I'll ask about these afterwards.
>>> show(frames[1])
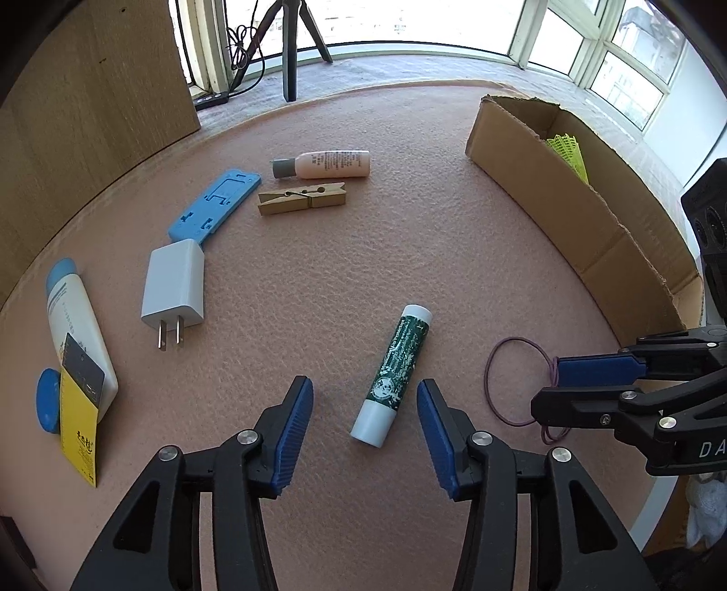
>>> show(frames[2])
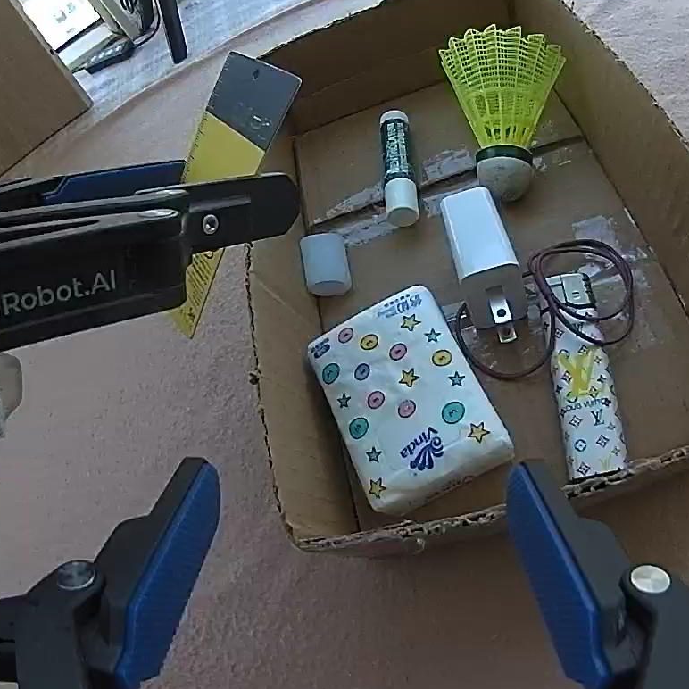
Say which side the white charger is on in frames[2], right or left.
right
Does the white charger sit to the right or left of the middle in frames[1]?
left
